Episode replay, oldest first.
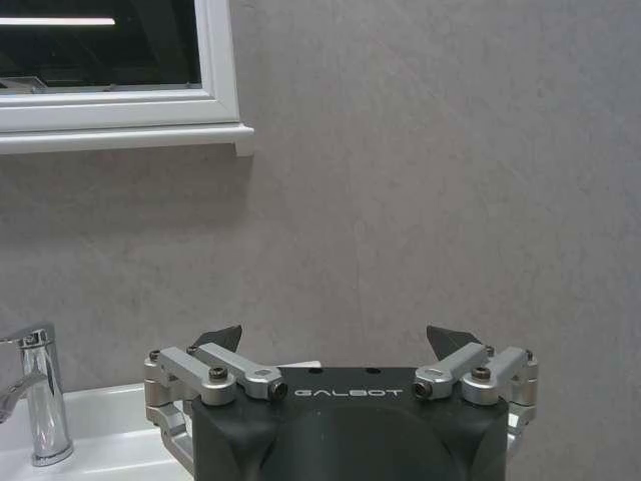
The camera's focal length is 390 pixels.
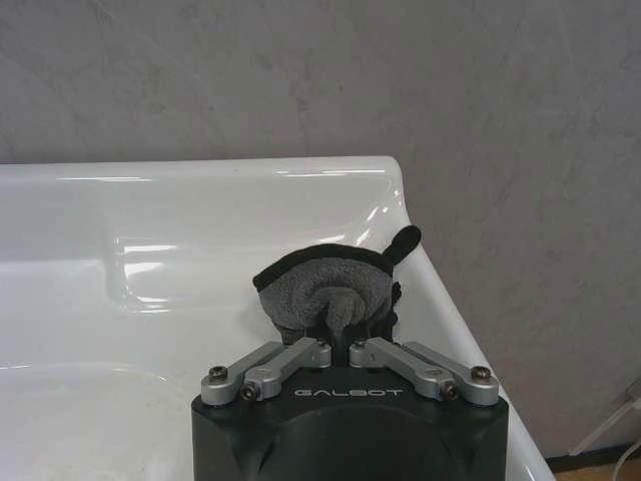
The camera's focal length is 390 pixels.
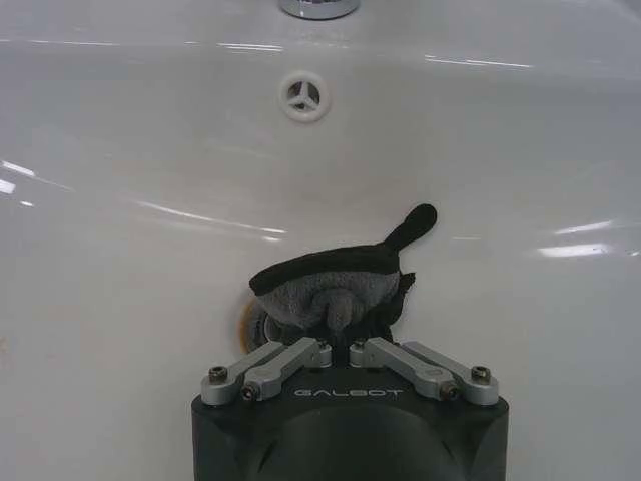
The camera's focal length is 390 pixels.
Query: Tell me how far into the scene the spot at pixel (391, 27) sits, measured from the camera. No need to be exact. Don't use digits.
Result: eight inches
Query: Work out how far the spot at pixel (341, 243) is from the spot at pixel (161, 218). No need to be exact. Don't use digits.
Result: five inches
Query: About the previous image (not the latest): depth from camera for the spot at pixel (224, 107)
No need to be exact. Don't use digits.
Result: eleven inches
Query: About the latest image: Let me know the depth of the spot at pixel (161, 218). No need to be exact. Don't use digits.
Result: ten inches
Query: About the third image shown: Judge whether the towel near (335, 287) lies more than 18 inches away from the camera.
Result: no
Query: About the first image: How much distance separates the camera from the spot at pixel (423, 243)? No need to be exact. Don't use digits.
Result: twenty-seven inches
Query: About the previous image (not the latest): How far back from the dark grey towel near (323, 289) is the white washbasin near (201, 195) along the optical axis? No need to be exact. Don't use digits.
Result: three inches
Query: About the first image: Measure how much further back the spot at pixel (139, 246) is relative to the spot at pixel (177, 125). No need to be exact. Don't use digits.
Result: four inches
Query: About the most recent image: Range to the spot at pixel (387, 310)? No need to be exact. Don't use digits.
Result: eight inches
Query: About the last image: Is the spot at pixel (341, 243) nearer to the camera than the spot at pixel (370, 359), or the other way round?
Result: the spot at pixel (370, 359)
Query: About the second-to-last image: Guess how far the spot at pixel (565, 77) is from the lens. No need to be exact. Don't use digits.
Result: twelve inches
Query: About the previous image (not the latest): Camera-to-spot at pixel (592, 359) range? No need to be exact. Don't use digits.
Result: twenty-four inches
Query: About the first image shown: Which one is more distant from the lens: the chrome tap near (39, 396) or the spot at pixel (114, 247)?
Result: the spot at pixel (114, 247)
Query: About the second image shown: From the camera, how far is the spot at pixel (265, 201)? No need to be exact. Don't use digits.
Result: eleven inches
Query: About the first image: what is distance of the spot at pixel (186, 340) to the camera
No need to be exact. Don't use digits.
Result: twenty-five inches
